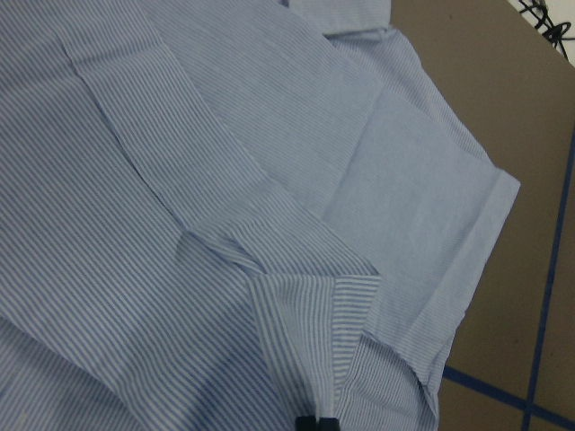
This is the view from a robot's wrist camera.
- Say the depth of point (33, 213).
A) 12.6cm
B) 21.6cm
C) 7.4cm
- B) 21.6cm
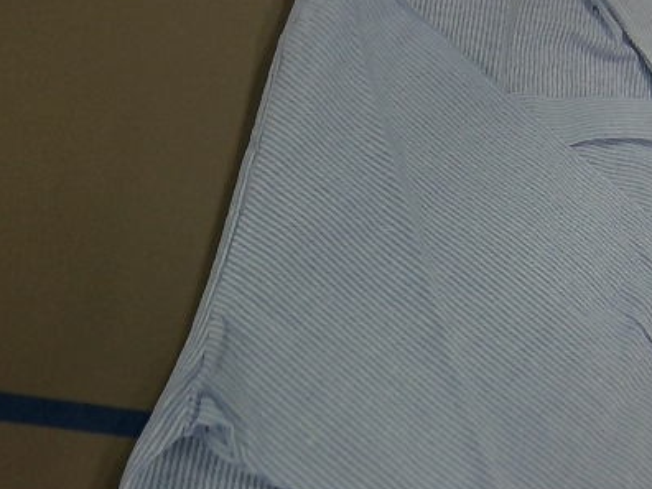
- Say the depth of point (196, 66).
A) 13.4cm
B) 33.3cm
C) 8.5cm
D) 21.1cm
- B) 33.3cm
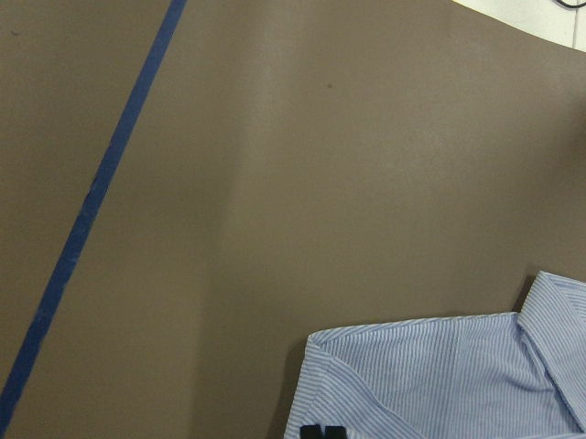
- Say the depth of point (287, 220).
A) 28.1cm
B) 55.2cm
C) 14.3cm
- A) 28.1cm
